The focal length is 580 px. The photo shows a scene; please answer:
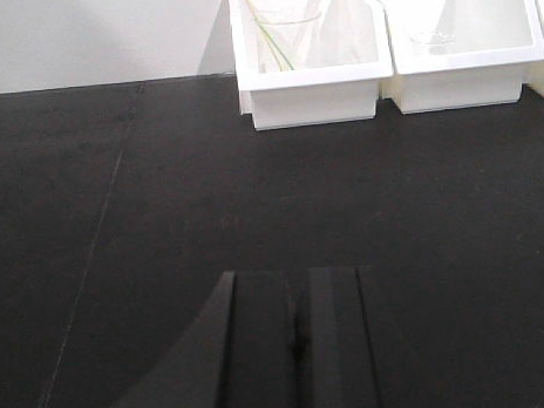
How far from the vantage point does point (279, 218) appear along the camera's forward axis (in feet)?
1.531

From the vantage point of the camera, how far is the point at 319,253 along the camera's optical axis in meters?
0.421

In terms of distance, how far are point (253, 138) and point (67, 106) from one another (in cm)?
27.2

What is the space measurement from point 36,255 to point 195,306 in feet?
0.482

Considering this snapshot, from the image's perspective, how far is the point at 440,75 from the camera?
0.590 meters

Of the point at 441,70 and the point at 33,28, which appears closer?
the point at 441,70

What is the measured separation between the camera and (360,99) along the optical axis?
1.968 ft

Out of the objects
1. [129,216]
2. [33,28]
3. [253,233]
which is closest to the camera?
[253,233]

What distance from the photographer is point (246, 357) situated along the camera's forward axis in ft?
0.295

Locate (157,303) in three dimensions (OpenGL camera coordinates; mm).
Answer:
(-76, -65, -392)

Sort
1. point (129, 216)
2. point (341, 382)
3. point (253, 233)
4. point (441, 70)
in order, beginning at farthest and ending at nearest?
point (441, 70) > point (129, 216) > point (253, 233) > point (341, 382)

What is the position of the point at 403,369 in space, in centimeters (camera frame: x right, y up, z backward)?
(1.9, -2.4, -8.4)

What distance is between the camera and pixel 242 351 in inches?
3.59

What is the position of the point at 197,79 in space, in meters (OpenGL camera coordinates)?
(-0.100, 0.168, -0.774)

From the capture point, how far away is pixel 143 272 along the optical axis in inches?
16.61

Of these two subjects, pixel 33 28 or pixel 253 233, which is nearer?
pixel 253 233

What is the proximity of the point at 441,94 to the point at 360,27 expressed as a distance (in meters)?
0.117

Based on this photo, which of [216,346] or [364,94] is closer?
[216,346]

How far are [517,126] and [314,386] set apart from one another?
21.87 inches

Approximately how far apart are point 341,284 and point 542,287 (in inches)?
12.34

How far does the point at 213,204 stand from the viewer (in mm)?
493

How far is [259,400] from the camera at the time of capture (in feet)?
0.266

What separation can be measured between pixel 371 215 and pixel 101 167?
272 mm
